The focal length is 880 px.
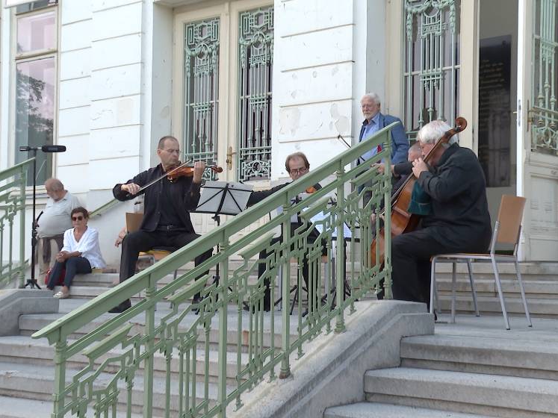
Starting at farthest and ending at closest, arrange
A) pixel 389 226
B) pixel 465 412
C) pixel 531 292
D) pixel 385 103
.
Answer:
pixel 385 103 > pixel 531 292 > pixel 389 226 > pixel 465 412

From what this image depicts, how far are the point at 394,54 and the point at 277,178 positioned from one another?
5.28 ft

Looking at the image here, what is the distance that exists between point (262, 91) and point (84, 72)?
2586 mm

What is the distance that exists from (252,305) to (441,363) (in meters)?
1.05

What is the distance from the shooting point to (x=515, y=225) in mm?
5738

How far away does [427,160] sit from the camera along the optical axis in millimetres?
5714

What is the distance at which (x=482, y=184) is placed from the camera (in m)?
5.58

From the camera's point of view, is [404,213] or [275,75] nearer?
[404,213]

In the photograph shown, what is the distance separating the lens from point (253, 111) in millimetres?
9367

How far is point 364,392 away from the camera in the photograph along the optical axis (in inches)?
178

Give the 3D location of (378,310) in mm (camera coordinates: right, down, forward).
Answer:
(534, 544, 4738)

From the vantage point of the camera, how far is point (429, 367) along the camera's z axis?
4632 mm

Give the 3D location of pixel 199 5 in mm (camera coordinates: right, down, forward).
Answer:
(-900, -2291, 9914)

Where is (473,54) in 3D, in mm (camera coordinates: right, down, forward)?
(1695, -1341, 7659)

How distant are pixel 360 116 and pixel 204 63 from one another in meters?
2.59

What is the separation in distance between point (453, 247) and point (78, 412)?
272cm

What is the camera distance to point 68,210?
9579 millimetres

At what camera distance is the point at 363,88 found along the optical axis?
26.3 ft

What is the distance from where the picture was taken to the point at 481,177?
558cm

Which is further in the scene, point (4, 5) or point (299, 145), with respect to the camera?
point (4, 5)

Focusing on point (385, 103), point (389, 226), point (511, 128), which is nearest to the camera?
point (389, 226)

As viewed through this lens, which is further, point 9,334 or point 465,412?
point 9,334

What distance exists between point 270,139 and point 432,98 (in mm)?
1886
